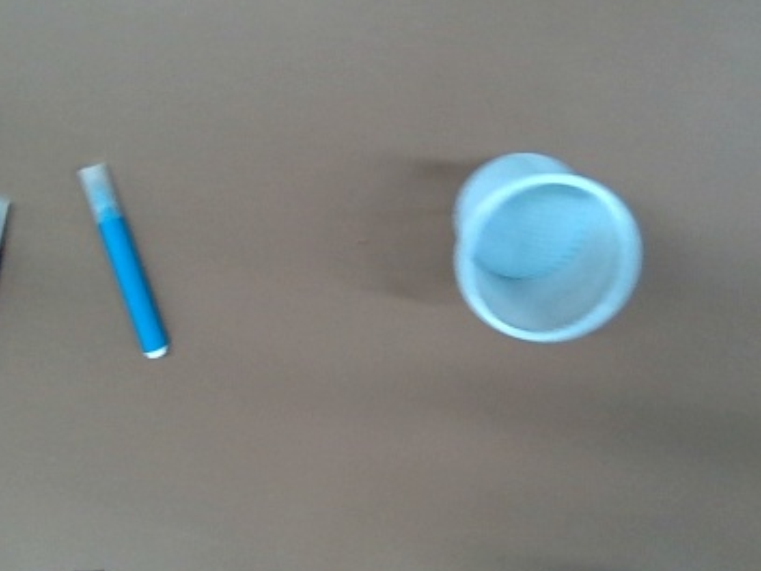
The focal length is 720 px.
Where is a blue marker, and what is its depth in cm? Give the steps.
Location: (97, 180)
Opposite edges: (91, 167), (158, 357)
Apparent span = sqrt((158 - 91)**2 + (357 - 167)**2) = 201 px
True span ~ 13.2 cm
Depth = focal length * true span / apparent span = 720 * 13.2 / 201 = 47.3 cm
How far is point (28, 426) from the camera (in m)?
0.532
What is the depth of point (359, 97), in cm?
43.8
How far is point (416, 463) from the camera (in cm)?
52.9
